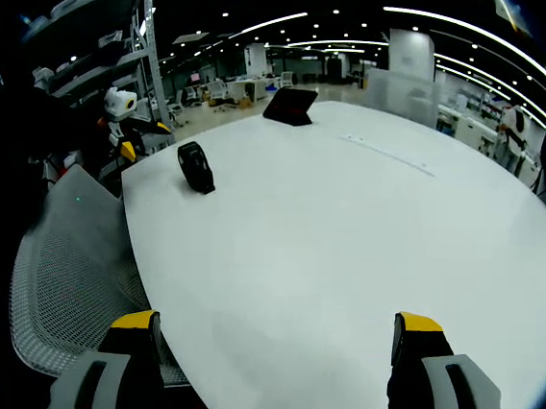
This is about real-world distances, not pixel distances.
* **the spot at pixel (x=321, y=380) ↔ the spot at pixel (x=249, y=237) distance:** 19.6 cm.
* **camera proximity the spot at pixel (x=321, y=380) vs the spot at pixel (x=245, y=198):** The spot at pixel (x=321, y=380).
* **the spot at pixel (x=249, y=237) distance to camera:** 27.0 cm.
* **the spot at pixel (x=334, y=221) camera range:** 27.9 cm.
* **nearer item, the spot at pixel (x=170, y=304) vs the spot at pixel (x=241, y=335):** The spot at pixel (x=241, y=335).
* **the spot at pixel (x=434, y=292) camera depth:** 16.8 cm.
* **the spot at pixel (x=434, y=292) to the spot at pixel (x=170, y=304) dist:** 31.2 cm.
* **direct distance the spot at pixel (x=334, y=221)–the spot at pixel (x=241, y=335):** 19.2 cm.
